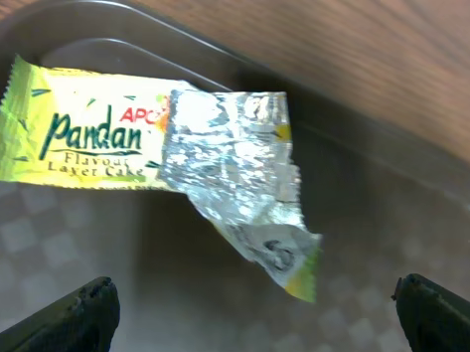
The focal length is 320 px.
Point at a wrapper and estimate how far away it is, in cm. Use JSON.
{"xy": [95, 130], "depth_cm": 14.5}
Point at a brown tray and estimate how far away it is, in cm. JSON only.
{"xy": [410, 215], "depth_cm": 18.7}
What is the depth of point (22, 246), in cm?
13.7
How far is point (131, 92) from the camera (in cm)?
15.0
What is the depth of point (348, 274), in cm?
17.1
